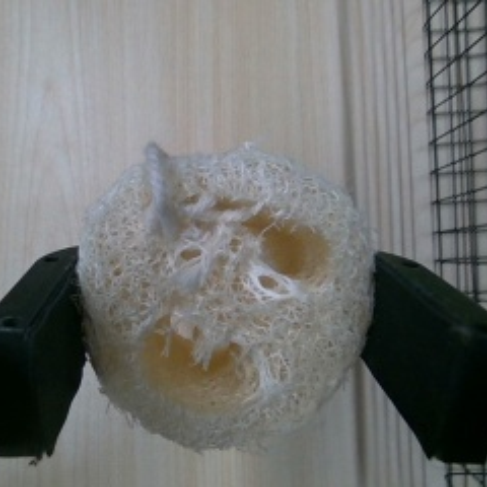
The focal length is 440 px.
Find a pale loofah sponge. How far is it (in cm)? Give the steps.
Pixel: (214, 307)
Edge pixels: (83, 295), (369, 301)
Size in the image = sqrt((369 - 83)**2 + (301 - 295)**2) = 286 px
True size ~ 5.5 cm
Distance from the camera = focal length * true size / size in the image = 440 * 5.5 / 286 = 8.5 cm
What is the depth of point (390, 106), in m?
0.201
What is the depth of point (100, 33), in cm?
21.5
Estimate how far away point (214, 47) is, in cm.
21.0
